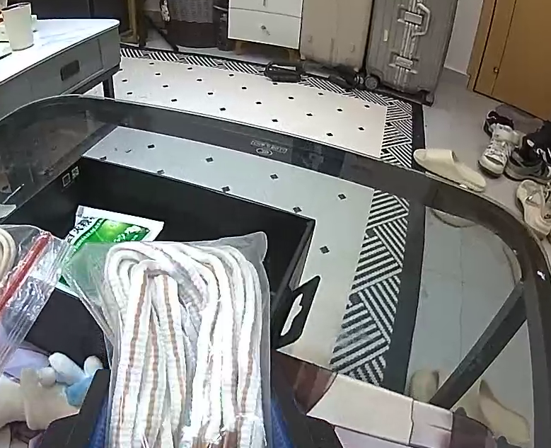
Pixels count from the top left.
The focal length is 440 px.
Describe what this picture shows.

A clear bag of folded white cord is in the foreground above a glass-topped table with a black tray and a green packet, with a patterned tile floor, shoes and a silver suitcase beyond.

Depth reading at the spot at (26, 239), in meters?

0.15

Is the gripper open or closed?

The gripper seems to be partly open, with its dark jaws on either side of a bagged bundle at the bottom of the photo.

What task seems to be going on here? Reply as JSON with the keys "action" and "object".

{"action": "picking up or moving", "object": "clear bag of folded white cord"}

